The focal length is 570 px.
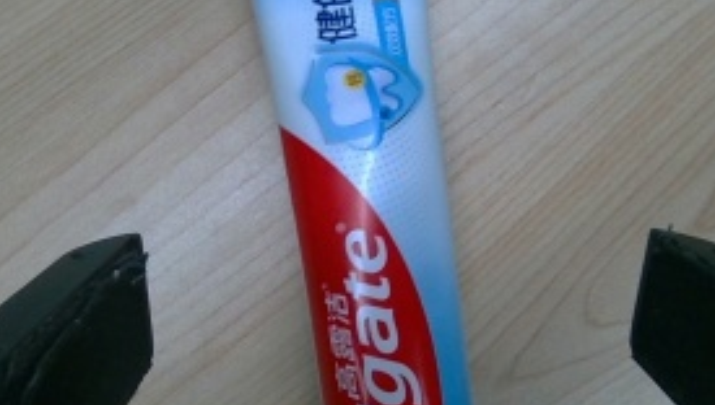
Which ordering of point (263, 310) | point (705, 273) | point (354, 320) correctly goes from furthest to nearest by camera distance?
point (263, 310) → point (354, 320) → point (705, 273)

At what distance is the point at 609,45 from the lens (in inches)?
6.91

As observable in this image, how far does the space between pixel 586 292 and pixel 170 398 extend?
0.13m

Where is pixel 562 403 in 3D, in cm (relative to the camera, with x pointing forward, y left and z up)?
(16.5, -6.0, -5.9)

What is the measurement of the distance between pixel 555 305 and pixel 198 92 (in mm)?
124

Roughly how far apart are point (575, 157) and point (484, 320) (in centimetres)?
5.6

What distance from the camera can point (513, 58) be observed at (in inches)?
6.88

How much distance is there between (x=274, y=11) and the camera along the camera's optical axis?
0.508 feet

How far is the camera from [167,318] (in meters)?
0.17

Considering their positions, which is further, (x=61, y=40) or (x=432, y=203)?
(x=61, y=40)

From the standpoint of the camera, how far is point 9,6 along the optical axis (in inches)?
6.84

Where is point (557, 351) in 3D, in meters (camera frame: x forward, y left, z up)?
(0.166, -0.059, -0.044)

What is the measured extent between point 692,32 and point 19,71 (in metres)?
0.21

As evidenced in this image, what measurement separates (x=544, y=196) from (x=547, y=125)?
21mm

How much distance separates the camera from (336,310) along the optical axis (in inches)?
5.39

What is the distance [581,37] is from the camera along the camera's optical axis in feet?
0.58

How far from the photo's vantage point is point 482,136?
17.2 centimetres

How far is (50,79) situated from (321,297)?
0.363 ft

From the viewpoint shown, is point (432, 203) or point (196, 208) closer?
point (432, 203)

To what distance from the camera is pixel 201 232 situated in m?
0.17

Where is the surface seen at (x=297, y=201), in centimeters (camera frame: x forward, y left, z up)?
(14.7, 1.6, 0.0)

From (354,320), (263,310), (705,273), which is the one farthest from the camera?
(263,310)

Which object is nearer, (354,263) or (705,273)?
(705,273)
